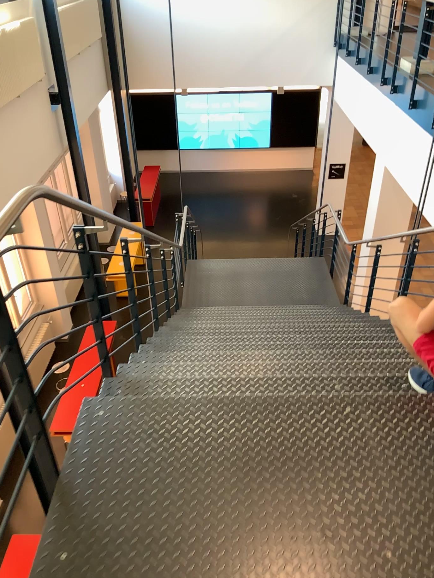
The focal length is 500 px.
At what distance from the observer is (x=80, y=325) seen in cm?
244

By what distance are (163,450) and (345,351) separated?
166 cm

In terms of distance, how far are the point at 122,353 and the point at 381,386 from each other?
1.59 metres

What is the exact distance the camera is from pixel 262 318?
480 centimetres

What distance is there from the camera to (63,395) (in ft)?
6.30

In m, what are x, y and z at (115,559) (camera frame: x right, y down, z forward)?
(-0.30, 0.81, 1.51)

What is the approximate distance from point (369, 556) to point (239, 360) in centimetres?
146

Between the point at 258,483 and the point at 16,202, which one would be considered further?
the point at 258,483

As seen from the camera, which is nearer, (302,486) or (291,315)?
(302,486)

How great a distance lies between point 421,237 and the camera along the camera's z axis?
4281 mm

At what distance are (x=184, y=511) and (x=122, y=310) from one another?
6.07 feet

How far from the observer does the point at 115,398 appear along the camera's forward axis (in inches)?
81.8

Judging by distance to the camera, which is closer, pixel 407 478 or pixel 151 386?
pixel 407 478

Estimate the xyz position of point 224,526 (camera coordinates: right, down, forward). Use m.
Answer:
(0.03, 0.75, 1.60)

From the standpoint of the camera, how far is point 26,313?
185 cm

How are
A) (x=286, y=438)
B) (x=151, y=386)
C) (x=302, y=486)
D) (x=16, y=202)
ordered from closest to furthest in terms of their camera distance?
(x=16, y=202)
(x=302, y=486)
(x=286, y=438)
(x=151, y=386)

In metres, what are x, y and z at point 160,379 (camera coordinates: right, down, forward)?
(-0.26, 0.42, 2.36)

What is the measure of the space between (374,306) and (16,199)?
4051mm

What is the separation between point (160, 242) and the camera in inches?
150

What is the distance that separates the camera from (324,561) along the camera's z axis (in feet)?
4.93

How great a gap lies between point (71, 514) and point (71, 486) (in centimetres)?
11

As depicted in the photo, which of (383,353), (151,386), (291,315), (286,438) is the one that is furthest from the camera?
(291,315)

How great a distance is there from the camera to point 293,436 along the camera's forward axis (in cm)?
189
